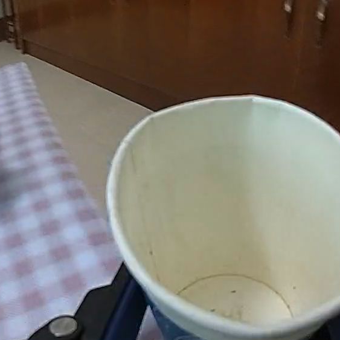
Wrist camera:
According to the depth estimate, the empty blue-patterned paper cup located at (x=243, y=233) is 12.9 centimeters from the camera.
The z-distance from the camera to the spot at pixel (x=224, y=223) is 12.8 centimeters.
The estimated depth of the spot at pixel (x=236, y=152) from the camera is 11.4 centimeters.
